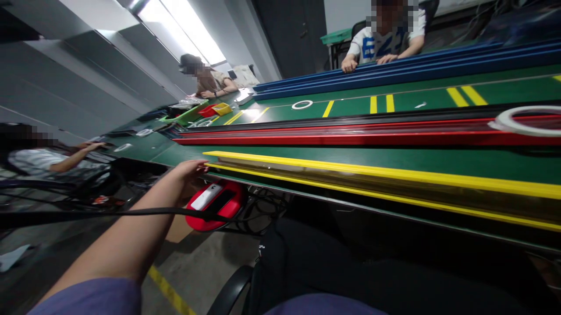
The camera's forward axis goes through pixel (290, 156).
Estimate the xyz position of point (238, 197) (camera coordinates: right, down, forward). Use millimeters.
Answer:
(-234, 243, 610)

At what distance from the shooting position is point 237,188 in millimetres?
632

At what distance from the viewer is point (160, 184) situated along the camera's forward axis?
0.341 m

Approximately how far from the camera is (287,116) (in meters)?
0.723

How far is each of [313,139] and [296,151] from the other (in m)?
0.073

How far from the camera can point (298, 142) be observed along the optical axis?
17.59 inches

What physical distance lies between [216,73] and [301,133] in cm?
162.5

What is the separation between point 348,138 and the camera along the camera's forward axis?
0.375m

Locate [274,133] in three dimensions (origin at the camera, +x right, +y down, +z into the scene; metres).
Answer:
(-0.062, -0.119, 0.519)

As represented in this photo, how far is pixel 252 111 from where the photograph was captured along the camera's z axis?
87.9 cm

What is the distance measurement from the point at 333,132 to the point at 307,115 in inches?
12.83

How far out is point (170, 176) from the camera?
0.369 m

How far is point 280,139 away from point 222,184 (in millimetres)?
442

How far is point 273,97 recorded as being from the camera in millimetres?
920

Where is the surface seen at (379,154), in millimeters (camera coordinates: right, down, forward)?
(222, -8, 339)

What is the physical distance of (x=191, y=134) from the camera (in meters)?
0.778
